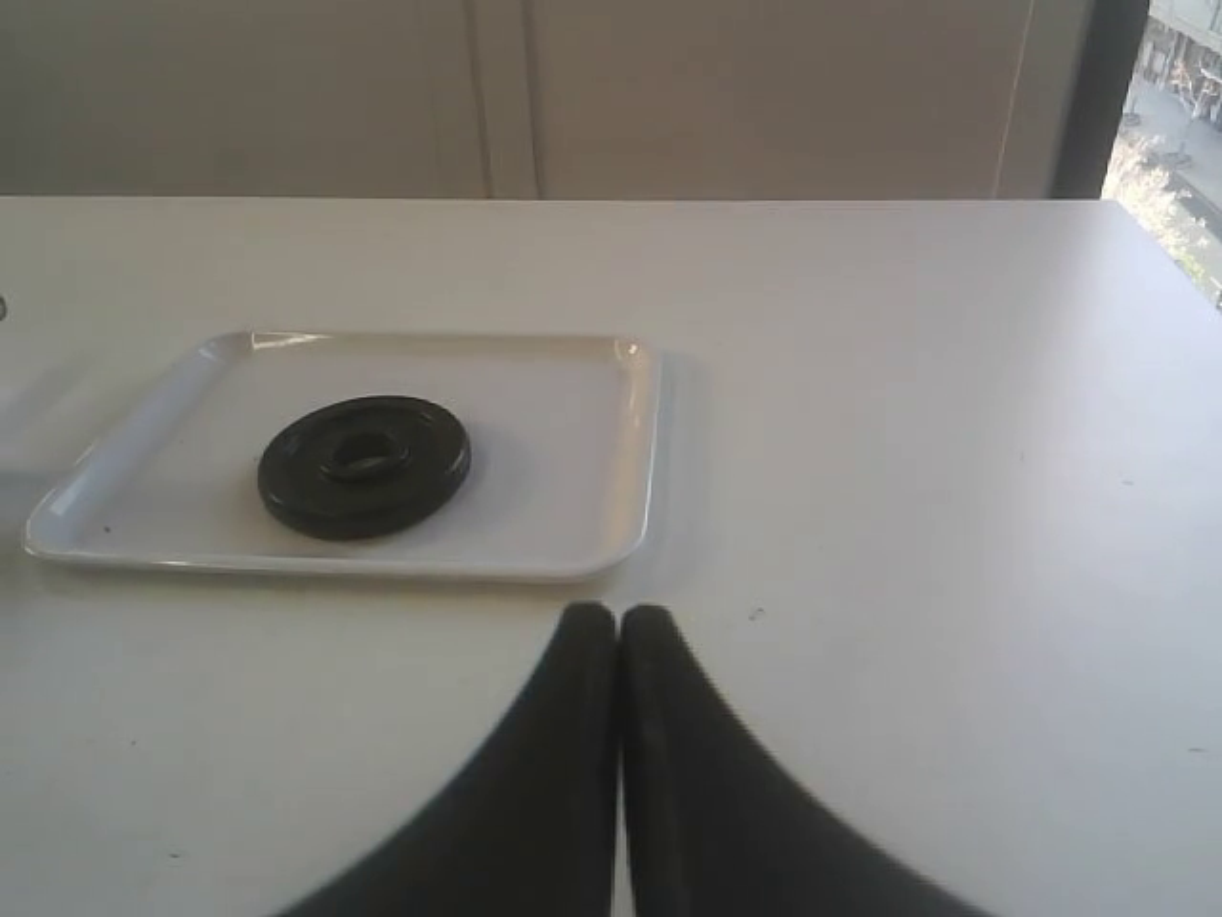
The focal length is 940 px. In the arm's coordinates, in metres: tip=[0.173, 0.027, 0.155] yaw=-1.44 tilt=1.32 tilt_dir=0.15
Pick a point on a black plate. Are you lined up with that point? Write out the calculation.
Black plate: at (365, 465)
Where the gripper would land, going straight down: below the image
Gap right in the image ≈ -0.120 m
Gap up in the image ≈ 0.260 m
Image right, in the arm's axes = (cos(yaw), sin(yaw)) = (cos(-1.44), sin(-1.44)) = (0.130, -0.991)
Image up, in the arm's axes = (-sin(yaw), cos(yaw)) = (0.991, 0.130)
Move = gap right · image right + gap up · image up = -0.120 · (0.130, -0.991) + 0.260 · (0.991, 0.130) = (0.242, 0.153) m
Goal = tip + move = (0.173, 0.027) + (0.242, 0.153) = (0.415, 0.180) m
Distance to move = √(0.242² + 0.153²) = 0.286 m
Lined up (within 0.02 m)? 0.286 ≥ 0.02, so no
